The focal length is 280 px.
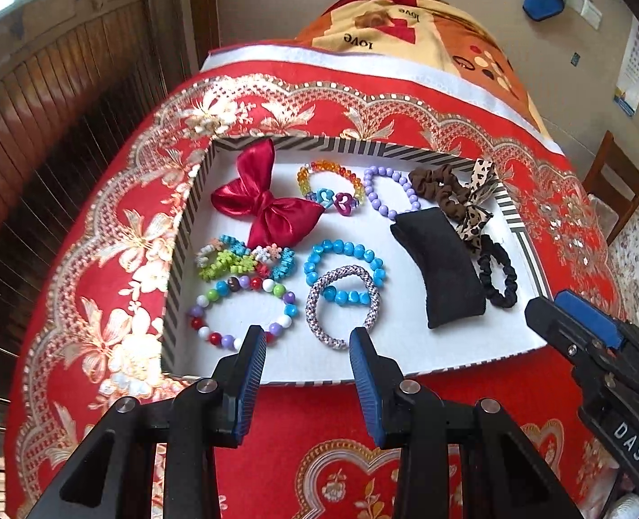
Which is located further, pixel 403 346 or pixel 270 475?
pixel 403 346

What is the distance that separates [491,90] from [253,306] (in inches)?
20.79

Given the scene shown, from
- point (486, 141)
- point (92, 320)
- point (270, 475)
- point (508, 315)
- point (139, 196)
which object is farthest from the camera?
point (486, 141)

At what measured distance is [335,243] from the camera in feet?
0.76

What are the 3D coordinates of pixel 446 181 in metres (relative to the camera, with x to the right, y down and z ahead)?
(0.137, -0.085, 0.271)

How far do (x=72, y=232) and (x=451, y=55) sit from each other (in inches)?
26.79

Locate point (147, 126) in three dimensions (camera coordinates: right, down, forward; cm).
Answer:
(-24.4, -19.6, 31.2)

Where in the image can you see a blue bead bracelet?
(348, 248)

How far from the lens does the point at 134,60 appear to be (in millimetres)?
351

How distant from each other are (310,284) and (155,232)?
155 millimetres

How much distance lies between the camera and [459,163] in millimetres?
291

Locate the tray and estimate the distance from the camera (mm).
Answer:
(183, 250), 194 mm

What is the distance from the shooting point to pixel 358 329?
0.383 ft

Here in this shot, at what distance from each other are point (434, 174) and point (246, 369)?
0.909 ft

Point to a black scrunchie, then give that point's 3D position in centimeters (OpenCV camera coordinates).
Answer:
(498, 275), at (18.8, 1.4, 24.7)

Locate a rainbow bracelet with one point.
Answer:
[330, 185]

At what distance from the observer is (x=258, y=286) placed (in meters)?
0.21

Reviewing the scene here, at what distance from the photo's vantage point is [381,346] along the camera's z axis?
199mm

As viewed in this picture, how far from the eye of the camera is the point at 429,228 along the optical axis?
22.5 cm

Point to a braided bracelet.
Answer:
(341,308)

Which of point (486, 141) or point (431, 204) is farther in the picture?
point (486, 141)

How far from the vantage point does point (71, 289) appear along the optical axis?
187 mm

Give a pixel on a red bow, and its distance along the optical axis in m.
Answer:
(267, 203), 0.229 m
